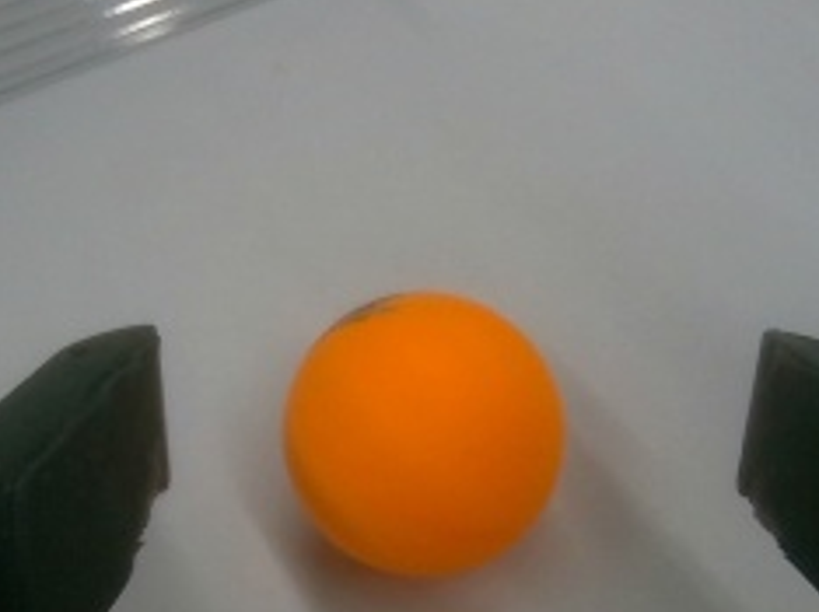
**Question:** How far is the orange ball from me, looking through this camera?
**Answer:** About 9.8 cm

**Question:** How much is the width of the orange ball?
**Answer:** About 3.9 cm

